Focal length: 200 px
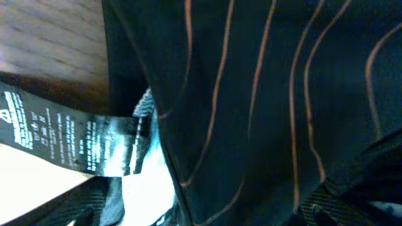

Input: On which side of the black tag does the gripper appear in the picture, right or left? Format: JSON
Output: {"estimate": "right"}
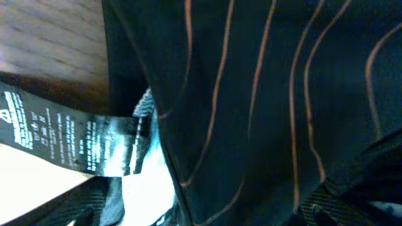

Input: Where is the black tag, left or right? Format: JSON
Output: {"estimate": "left"}
